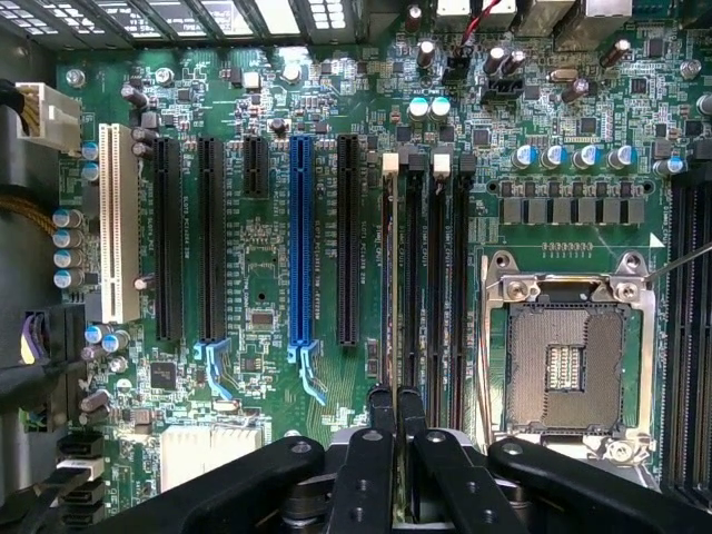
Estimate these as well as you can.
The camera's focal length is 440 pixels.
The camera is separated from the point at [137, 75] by 7.7 inches.
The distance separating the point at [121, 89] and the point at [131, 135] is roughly 1.1 inches.
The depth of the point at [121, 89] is 7.8 inches.
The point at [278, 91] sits 7.6 inches from the camera.
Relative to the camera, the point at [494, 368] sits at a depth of 7.6 inches.
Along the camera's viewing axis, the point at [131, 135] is 7.4 inches out.
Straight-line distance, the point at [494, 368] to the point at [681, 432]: 3.4 inches.
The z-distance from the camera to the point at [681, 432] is 7.4 inches.
